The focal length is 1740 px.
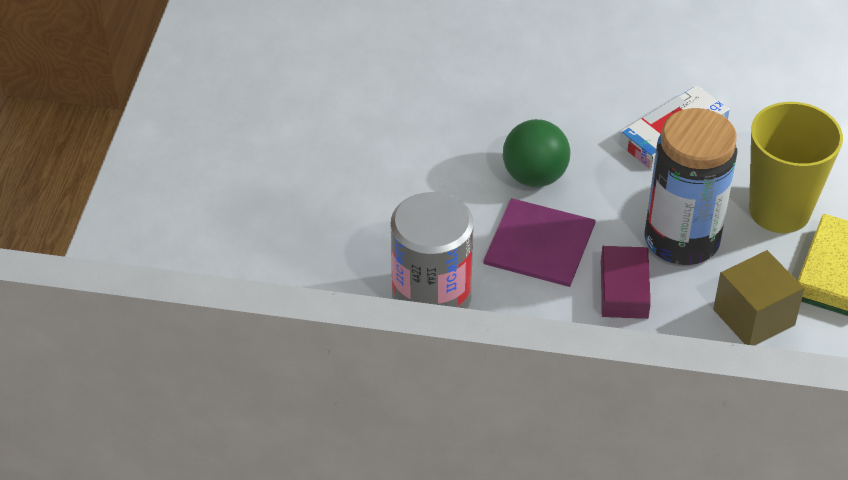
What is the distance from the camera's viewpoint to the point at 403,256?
1.547 meters

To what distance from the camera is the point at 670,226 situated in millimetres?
1619

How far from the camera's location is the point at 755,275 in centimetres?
157.9

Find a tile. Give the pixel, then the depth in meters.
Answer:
[539, 242], 1.671 meters

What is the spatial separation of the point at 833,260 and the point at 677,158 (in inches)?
7.68

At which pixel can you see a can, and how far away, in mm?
[432,250], 1528 mm

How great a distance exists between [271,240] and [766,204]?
1.560 ft

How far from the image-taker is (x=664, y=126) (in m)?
1.576

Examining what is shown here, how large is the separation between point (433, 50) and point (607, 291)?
392mm

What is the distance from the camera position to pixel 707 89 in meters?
1.821

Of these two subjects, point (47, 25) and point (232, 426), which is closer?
point (232, 426)

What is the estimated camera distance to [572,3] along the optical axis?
1912mm

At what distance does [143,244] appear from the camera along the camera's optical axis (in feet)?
5.502

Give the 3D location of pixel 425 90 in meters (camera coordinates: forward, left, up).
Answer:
(1.820, -0.002, 0.156)

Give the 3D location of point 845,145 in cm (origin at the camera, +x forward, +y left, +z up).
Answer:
(176.6, -42.8, 9.6)

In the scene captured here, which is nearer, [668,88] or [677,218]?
[677,218]

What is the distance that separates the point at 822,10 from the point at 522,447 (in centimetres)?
113.8

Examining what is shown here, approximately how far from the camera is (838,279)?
1.614 metres

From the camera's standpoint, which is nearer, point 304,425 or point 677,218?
point 304,425
